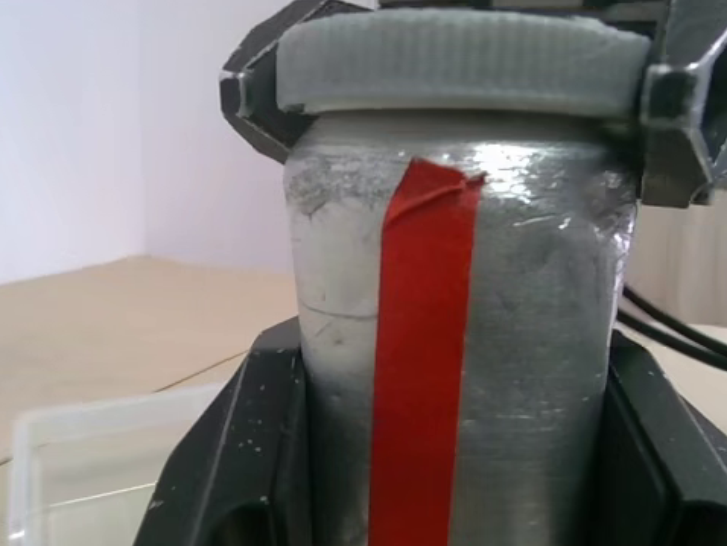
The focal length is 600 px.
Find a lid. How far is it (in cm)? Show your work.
Position in the image: (396, 58)
Edges: (279, 60), (645, 64)
Size in pixels = √((645 - 279)² + (64 - 60)²) = 366 px
True size ≈ 3.9 cm
Depth = focal length × true size / size in pixels = 600 × 3.9 / 366 = 6.4 cm
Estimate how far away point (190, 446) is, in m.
0.065
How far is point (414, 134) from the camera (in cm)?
6.3
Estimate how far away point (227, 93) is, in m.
0.074
